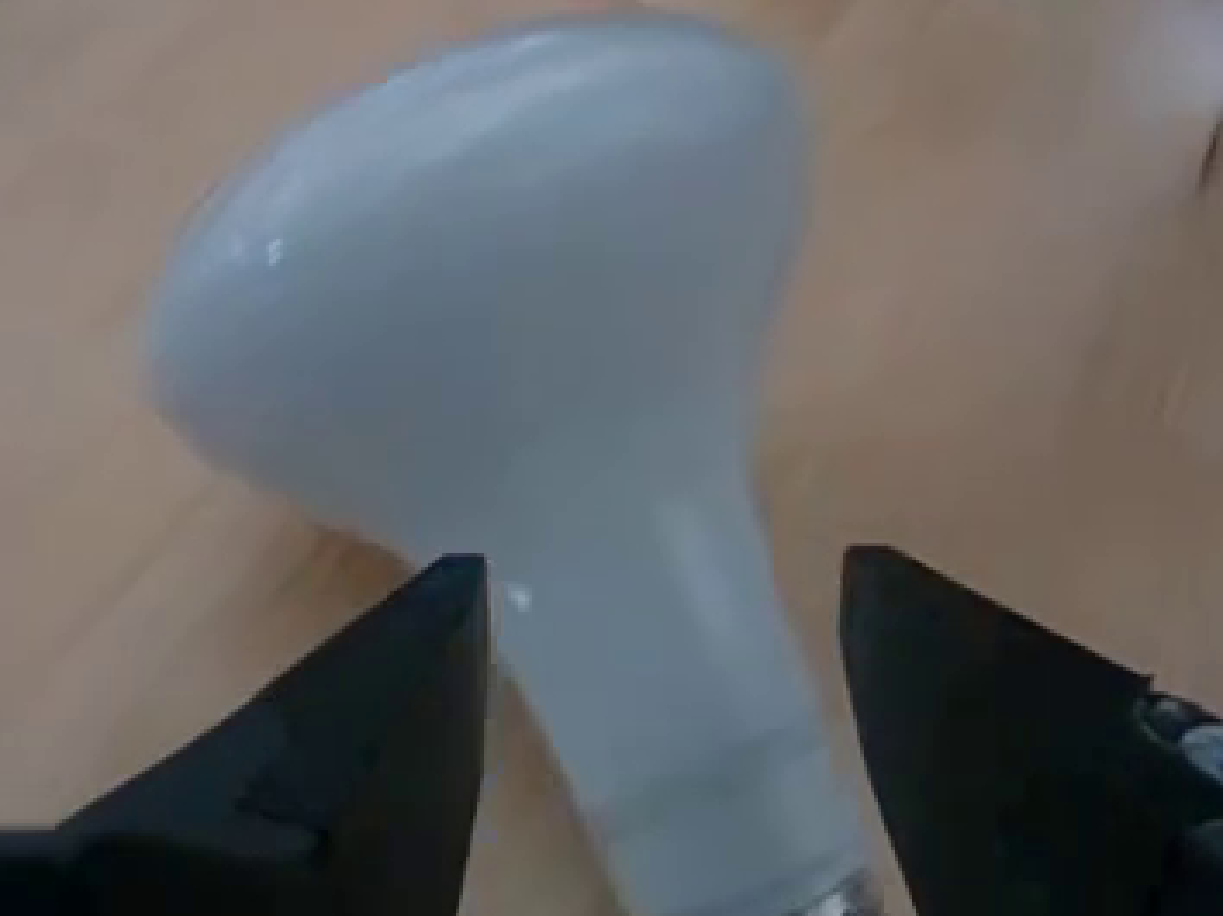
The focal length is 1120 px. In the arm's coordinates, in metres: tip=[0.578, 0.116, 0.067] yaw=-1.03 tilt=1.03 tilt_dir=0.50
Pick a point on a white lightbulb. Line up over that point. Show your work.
White lightbulb: pixel (481, 298)
Where the gripper would land: (634, 716)
Offset right in the picture: about -0.019 m
Offset up in the picture: about 0.035 m
Picture right, in the arm's axes = (cos(yaw), sin(yaw)) = (cos(-1.03), sin(-1.03)) = (0.515, -0.857)
Picture up, in the arm's axes = (-sin(yaw), cos(yaw)) = (0.857, 0.515)
Move = offset right * picture right + offset up * picture up = -0.019 * (0.515, -0.857) + 0.035 * (0.857, 0.515) = (0.020, 0.034) m
Target = tip + move = (0.578, 0.116) + (0.020, 0.034) = (0.598, 0.150) m
Length of the move = sqrt(0.020^2 + 0.034^2) = 0.039 m
Lined up already (within 0.02 m)? 0.039 >= 0.02, so no
